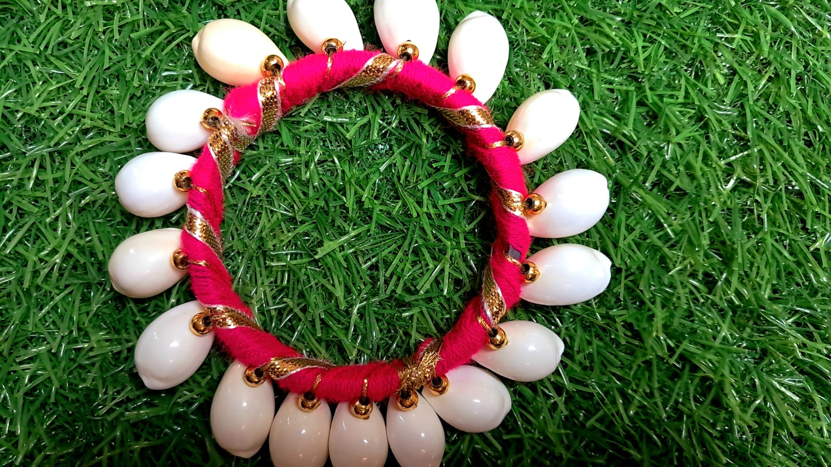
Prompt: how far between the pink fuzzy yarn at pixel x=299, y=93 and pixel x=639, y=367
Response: 102 mm

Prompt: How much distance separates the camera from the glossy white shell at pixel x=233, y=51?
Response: 147 mm

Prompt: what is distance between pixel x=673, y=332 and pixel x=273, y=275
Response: 95 mm

